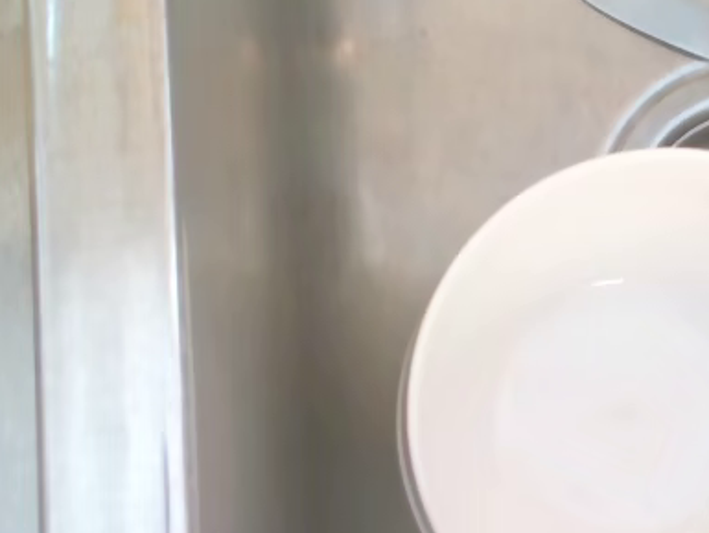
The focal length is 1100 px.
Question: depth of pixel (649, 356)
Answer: 330 mm

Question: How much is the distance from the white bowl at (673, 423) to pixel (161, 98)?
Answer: 186 mm

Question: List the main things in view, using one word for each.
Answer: Bowl, sink, drain

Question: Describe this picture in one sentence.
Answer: A round white dish sits in a stainless steel sink, partly covering the drain, with the metal rim of the sink along the left side.

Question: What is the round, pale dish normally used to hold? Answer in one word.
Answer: Food

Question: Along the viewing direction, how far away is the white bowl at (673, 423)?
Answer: 329 mm

